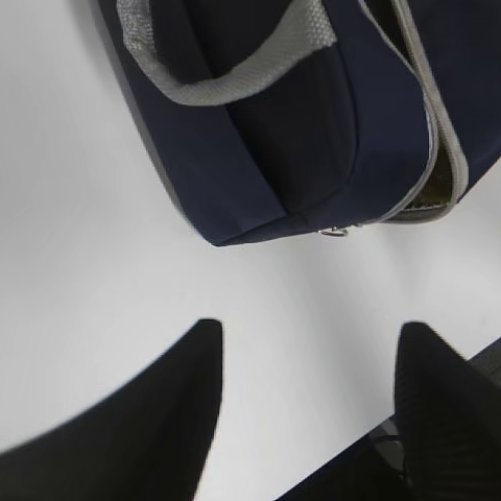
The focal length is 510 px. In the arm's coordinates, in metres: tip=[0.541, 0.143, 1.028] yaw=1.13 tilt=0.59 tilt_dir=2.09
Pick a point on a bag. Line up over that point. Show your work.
Bag: pixel (285, 137)
Where the gripper would land: (176, 311)
Offset right in the picture ≈ 0.022 m
Offset up in the picture ≈ 0.084 m
Picture right, in the arm's axes = (cos(yaw), sin(yaw)) = (cos(1.13), sin(1.13)) = (0.427, 0.904)
Picture up, in the arm's axes = (-sin(yaw), cos(yaw)) = (-0.904, 0.427)
Move = offset right * picture right + offset up * picture up = 0.022 * (0.427, 0.904) + 0.084 * (-0.904, 0.427) = (-0.067, 0.056) m
New position = tip + move = (0.541, 0.143) + (-0.067, 0.056) = (0.474, 0.199) m
Length of the move = sqrt((-0.067)^2 + 0.056^2) = 0.087 m
Already lined up (within 0.02 m)? 0.087 >= 0.02, so no
